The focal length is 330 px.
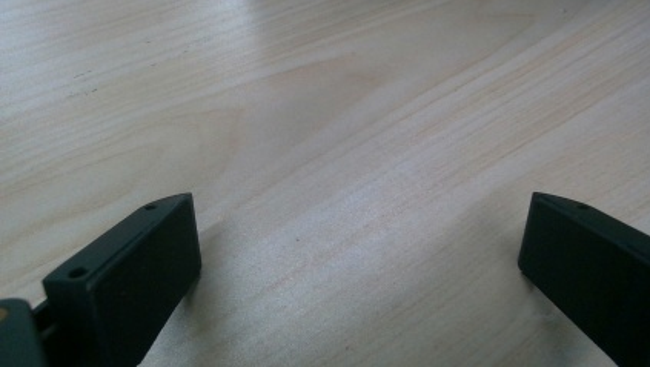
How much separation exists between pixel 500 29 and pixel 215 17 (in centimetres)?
14.6

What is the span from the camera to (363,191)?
0.414 ft

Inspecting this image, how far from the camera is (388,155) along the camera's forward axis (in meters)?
0.13

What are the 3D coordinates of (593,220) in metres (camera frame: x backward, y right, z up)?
(-0.070, 0.057, -0.008)

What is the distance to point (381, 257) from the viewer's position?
11.5cm

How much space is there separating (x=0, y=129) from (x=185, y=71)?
3.05 inches

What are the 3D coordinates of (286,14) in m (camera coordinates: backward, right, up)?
(-0.172, -0.020, 0.088)

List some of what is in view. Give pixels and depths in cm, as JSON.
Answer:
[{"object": "table", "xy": [331, 114], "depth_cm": 14.2}]

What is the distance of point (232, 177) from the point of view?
0.13 meters

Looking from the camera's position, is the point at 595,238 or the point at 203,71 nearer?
the point at 595,238

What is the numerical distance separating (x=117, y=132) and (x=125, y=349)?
102 mm

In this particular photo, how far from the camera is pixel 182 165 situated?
0.427ft

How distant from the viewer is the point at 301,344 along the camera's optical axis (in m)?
0.10

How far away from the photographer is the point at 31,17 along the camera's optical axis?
170 millimetres

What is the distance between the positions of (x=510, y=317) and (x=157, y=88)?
164 mm

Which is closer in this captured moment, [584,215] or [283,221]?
[584,215]

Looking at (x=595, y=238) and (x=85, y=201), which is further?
(x=85, y=201)

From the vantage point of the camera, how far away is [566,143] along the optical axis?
0.14 m
